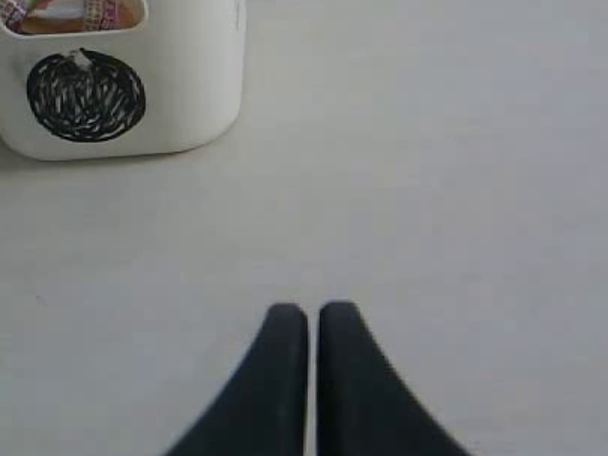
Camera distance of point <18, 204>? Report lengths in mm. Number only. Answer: 444
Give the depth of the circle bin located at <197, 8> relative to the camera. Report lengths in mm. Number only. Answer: 409
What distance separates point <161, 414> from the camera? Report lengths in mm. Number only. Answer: 325
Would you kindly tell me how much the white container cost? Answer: I can't tell what the white container cost from this photo.
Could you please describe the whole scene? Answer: A white container with a dark scribbled circle on its side sits at the top left of a pale, mostly empty surface, with some colourful packaging partly visible inside it. Two dark gripper fingers reach in from the bottom of the view, close together.
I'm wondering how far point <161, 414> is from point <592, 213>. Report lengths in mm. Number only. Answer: 246
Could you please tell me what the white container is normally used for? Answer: Holding or storing items
